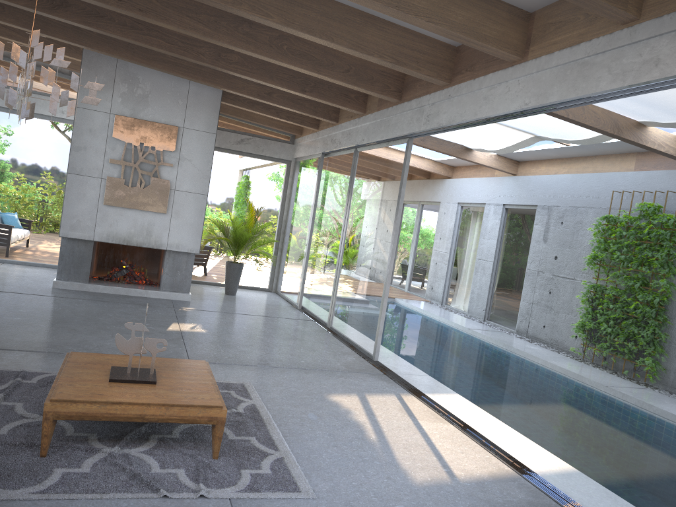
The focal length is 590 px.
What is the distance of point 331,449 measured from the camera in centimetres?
417

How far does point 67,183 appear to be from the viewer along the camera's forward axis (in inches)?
338

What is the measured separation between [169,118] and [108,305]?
9.78 ft

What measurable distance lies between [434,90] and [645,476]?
4.10m

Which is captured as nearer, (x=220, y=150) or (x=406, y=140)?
(x=406, y=140)

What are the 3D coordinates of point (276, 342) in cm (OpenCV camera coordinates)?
(-77, 112, 735)

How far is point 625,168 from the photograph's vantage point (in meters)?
9.29

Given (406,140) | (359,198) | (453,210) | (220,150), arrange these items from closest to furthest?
(406,140), (359,198), (220,150), (453,210)

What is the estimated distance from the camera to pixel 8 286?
8237 millimetres

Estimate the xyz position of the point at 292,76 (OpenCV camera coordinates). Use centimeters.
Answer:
(-59, -232, 770)

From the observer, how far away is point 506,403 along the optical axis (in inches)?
250

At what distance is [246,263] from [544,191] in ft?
19.4

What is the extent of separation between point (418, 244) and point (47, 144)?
9137 mm

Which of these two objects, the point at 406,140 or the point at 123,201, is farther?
the point at 123,201

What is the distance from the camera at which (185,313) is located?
27.2ft

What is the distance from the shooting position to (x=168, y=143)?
8.94 metres

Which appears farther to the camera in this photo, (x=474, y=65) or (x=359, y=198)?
(x=359, y=198)

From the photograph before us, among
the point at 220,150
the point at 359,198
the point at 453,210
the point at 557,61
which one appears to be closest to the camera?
the point at 557,61

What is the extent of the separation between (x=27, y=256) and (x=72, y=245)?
7.40 feet

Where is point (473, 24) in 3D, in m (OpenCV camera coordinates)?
(1.05, -1.79, 4.57)

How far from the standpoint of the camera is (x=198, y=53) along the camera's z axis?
7.29 m

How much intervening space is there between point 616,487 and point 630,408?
288 cm

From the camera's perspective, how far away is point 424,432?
4847mm
